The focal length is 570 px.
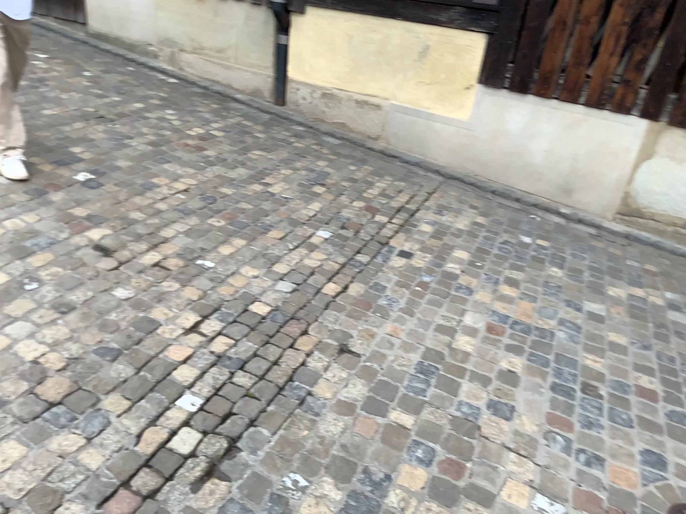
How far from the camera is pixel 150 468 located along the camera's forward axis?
1.61m

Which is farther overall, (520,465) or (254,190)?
(254,190)

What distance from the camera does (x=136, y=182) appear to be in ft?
10.6

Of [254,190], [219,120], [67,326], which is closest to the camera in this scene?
[67,326]

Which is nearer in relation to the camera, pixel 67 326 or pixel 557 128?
pixel 67 326

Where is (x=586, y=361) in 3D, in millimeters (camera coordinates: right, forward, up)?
(1069, 2436, -446)

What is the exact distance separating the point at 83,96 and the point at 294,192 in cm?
212

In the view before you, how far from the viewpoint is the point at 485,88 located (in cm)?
407

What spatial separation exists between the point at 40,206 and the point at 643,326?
299 centimetres

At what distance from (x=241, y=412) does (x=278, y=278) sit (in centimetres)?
87

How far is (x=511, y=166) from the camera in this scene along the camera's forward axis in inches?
164

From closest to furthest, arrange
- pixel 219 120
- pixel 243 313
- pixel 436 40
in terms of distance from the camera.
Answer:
pixel 243 313 → pixel 436 40 → pixel 219 120

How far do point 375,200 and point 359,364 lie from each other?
1.66 metres

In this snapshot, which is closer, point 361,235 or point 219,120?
point 361,235

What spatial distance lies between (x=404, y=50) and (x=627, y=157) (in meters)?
1.74

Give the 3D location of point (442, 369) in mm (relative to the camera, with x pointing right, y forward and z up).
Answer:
(413, 2240, -442)

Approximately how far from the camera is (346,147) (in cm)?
453

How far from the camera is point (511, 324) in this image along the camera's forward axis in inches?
103

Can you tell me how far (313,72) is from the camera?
15.5 feet

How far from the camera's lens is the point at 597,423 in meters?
2.09

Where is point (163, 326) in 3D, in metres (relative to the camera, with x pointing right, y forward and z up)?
(-0.66, 2.15, -0.26)

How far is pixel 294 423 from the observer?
1.87 meters

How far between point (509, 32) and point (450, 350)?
101 inches
